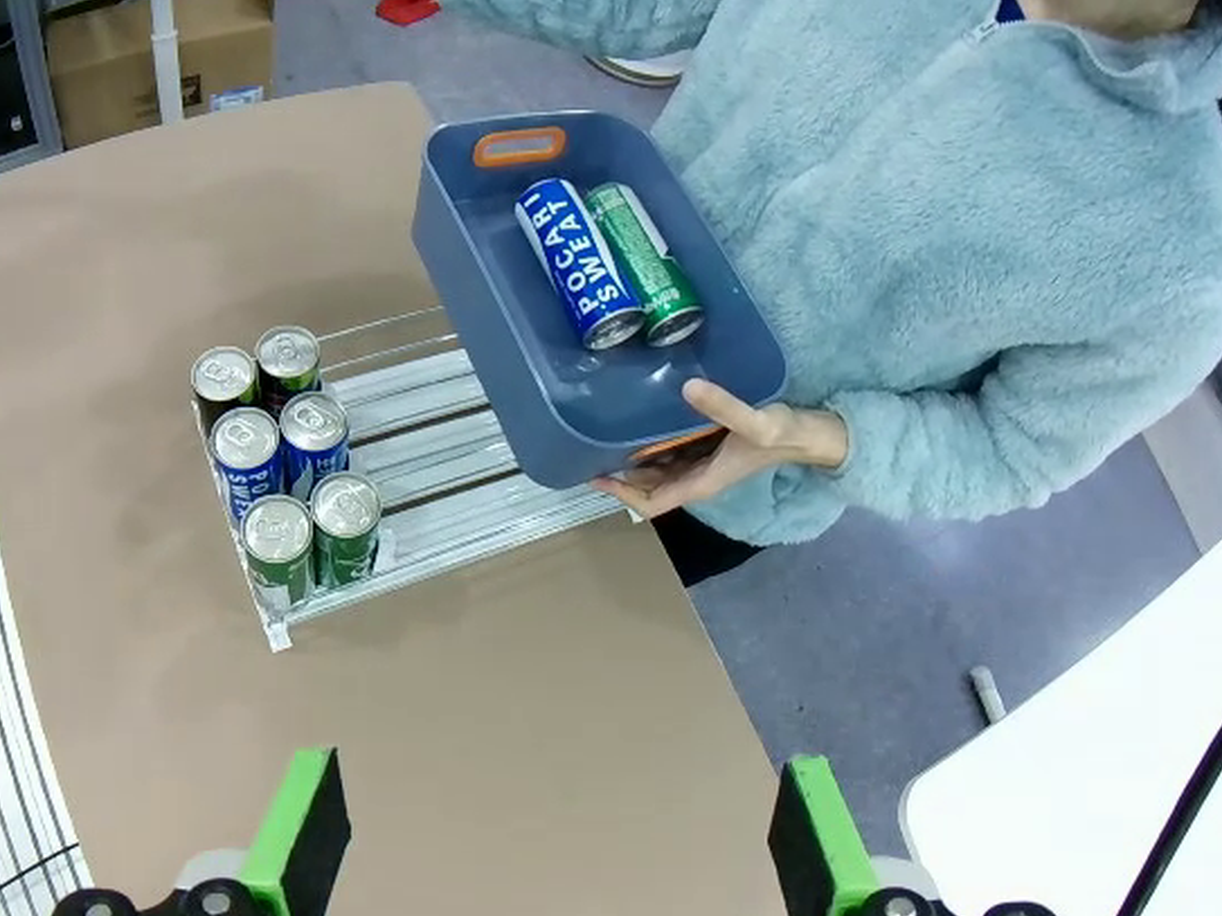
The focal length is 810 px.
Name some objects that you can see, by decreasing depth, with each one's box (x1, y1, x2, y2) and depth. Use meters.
1. white metal rack: [250, 313, 621, 650], 0.766 m
2. black soda can: [254, 326, 320, 416], 0.620 m
3. black soda can: [191, 347, 259, 434], 0.600 m
4. blue soda can: [281, 392, 349, 502], 0.587 m
5. green soda can: [585, 182, 704, 347], 0.574 m
6. green soda can: [311, 473, 383, 590], 0.571 m
7. blue soda can: [209, 407, 281, 522], 0.567 m
8. blue soda can: [515, 178, 646, 351], 0.560 m
9. green soda can: [241, 495, 315, 612], 0.553 m

